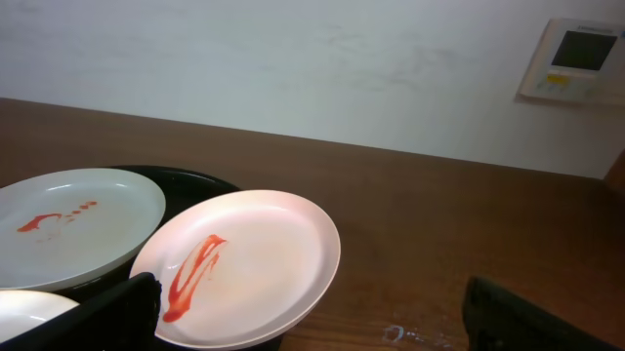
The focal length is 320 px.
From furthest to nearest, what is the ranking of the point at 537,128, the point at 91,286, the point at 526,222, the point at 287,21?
the point at 537,128 → the point at 287,21 → the point at 526,222 → the point at 91,286

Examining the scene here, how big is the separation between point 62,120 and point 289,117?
41.5 centimetres

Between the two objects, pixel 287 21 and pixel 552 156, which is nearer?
pixel 287 21

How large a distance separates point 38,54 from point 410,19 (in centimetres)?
66.8

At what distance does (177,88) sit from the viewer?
59.6cm

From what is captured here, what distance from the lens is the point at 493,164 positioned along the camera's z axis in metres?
0.623

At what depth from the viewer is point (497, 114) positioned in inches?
22.86

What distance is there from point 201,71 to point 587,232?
26.28 inches

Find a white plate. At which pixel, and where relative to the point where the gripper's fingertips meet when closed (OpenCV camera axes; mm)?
(244, 263), offset (-62, 50, 206)

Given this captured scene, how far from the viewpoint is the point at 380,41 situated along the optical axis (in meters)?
0.539

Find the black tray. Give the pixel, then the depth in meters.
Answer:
(199, 182), 0.410 meters

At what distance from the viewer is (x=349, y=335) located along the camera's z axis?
0.877ft

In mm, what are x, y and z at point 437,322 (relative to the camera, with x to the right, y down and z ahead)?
(117, 136, 289)

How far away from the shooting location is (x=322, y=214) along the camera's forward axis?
0.326 m

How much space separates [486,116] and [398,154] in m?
0.173

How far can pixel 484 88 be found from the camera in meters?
0.560

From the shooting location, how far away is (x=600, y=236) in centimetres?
44.3

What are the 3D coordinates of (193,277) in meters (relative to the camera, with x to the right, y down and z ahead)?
(-0.106, 0.094, 0.288)

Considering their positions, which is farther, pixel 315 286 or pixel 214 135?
pixel 214 135

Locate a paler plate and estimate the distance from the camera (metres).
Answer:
[79,219], 0.343 metres
